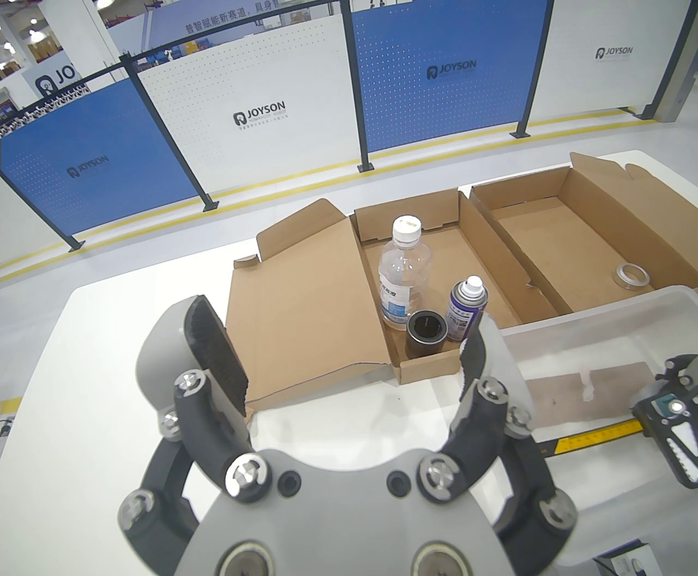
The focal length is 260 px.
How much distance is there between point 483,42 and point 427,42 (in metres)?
0.430

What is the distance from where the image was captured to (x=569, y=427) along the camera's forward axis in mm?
296

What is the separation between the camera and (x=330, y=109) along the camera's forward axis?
1993 mm

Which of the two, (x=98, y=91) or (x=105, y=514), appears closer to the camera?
(x=105, y=514)

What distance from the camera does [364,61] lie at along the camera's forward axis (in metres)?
1.784

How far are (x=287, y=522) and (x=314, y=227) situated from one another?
0.495 metres

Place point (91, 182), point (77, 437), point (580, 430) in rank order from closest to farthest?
1. point (580, 430)
2. point (77, 437)
3. point (91, 182)

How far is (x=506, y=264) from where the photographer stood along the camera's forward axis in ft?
1.307

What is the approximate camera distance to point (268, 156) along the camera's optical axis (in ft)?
7.194

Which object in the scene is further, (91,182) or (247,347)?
(91,182)

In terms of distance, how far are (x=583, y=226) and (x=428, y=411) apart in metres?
0.469

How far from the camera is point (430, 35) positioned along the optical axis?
1.696 m

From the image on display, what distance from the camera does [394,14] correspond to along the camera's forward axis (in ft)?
5.224

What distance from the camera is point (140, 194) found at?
2.246 m

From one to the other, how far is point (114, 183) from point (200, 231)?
88.0 cm

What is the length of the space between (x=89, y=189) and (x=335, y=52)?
231.5 cm

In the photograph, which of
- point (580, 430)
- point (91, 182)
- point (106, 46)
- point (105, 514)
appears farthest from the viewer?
point (91, 182)

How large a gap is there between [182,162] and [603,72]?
11.968 ft

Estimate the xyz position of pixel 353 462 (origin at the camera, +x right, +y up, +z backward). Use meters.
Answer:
(0.012, -0.199, -0.315)

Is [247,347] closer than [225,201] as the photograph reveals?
Yes

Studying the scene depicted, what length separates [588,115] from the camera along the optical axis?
2.241 meters

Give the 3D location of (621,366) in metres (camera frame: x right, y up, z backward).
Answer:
(0.372, -0.090, -0.321)

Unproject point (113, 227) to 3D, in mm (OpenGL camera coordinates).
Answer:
(-2285, 714, -2480)
